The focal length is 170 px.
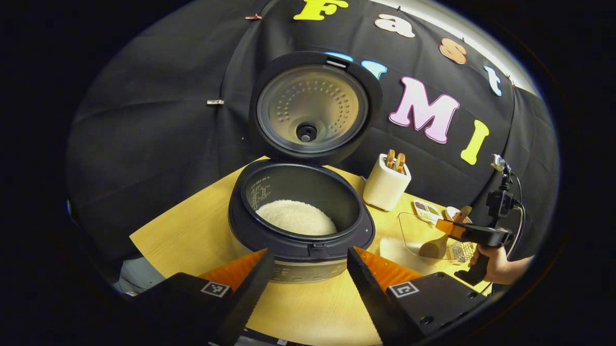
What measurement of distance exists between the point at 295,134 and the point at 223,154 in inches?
29.99

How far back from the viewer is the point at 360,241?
0.20 m

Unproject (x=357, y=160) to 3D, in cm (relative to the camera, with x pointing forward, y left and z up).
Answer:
(80.0, -24.9, 7.1)

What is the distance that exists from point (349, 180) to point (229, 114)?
762 mm

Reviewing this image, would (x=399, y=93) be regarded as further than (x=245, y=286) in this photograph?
Yes

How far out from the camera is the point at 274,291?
8.20 inches

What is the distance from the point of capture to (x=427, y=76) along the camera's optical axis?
52.1 cm

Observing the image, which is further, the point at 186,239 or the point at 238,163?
the point at 238,163

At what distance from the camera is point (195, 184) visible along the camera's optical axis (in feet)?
2.62

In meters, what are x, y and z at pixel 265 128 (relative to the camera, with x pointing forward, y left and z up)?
(0.294, 0.080, 0.095)

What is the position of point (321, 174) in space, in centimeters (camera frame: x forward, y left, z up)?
(34.4, -2.8, -0.2)

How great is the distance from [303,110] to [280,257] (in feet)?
0.88

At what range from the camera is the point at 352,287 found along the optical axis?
240 millimetres

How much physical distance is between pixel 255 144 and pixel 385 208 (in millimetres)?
477

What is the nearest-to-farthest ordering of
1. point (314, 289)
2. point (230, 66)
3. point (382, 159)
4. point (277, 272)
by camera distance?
point (277, 272), point (314, 289), point (382, 159), point (230, 66)

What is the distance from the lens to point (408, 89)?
59.3 centimetres

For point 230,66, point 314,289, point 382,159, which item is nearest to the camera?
point 314,289

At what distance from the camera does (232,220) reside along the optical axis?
182 millimetres

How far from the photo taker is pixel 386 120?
692mm

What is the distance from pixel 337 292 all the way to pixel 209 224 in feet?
1.03

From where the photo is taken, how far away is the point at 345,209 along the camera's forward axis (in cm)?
30.8

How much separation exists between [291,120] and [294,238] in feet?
0.76

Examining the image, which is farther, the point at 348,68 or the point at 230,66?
the point at 230,66
